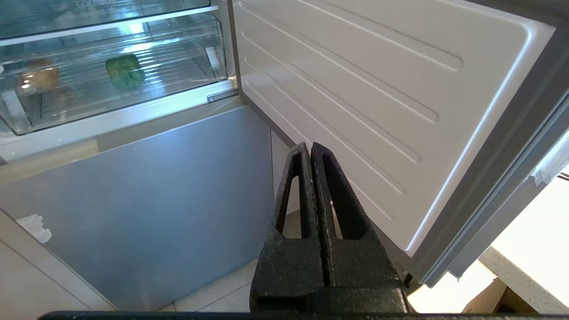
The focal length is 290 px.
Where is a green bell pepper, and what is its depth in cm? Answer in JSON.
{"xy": [125, 71], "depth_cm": 62.7}
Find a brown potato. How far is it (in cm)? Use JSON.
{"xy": [41, 77], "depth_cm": 55.9}
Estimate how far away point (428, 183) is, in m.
0.321
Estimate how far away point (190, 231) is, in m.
0.932
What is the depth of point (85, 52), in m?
0.571
